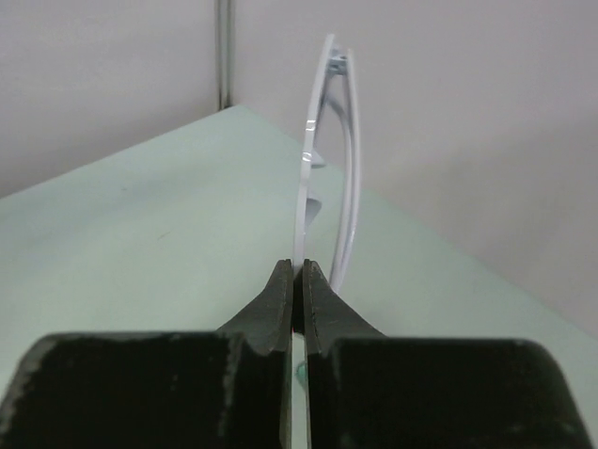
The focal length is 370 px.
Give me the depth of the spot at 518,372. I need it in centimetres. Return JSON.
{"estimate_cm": 3.2}

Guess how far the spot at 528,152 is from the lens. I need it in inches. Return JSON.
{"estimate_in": 21.2}

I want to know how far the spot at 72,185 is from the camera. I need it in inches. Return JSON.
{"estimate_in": 26.2}

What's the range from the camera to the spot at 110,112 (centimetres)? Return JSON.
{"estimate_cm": 74.3}

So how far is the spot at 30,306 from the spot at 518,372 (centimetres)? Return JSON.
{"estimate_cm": 62.3}

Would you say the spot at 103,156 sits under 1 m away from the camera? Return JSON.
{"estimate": true}

